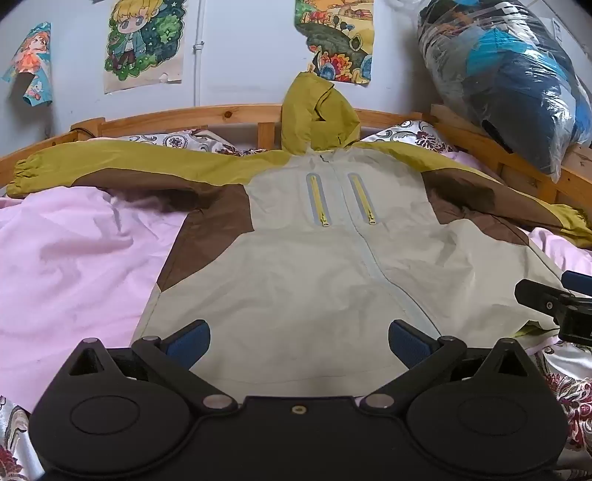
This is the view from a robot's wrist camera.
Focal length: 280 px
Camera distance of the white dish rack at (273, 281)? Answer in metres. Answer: Not in this picture
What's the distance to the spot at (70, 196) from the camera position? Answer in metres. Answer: Roughly 0.291m
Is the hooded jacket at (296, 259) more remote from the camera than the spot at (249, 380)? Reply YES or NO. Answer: YES
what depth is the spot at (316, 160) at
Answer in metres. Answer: Roughly 0.636m
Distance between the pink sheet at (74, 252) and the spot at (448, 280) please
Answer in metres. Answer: Roughly 0.479m
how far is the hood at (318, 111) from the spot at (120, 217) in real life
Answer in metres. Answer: Roughly 0.555m
